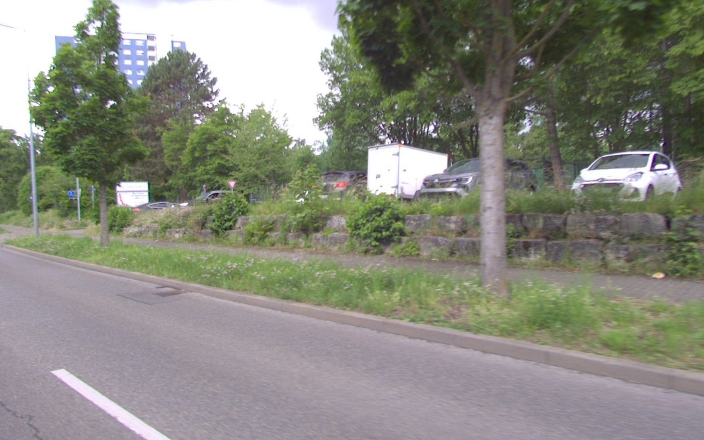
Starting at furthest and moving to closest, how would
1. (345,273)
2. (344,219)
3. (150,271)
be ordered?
(344,219)
(150,271)
(345,273)

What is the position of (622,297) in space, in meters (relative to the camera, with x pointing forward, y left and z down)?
(5.82, -3.19, 0.88)

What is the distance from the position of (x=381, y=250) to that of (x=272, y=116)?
35740 mm

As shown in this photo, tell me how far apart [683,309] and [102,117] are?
16.6 meters

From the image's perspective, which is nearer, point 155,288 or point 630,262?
point 630,262

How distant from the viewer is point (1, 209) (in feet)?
199

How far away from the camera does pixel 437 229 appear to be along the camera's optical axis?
38.2 feet

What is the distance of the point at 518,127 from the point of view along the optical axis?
3021cm

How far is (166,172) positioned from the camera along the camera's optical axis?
188ft

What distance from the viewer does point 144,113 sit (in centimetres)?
1675

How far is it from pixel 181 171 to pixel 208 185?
5507 millimetres

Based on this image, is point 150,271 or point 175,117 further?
point 175,117

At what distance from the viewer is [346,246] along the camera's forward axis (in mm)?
13279

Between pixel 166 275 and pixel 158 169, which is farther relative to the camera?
pixel 158 169

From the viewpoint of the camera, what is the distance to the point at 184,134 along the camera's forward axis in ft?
170

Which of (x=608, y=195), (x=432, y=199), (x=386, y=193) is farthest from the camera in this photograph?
(x=386, y=193)

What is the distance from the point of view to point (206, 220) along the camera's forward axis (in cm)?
1953

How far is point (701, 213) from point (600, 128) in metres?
22.1

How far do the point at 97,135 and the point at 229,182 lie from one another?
2879 centimetres

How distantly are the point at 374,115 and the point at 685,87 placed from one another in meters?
16.3

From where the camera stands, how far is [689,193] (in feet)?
29.6

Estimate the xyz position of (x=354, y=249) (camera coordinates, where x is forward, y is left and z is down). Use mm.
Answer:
(13101, -46, 760)

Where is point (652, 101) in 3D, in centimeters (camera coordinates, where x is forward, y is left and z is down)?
(2424, -1484, -571)
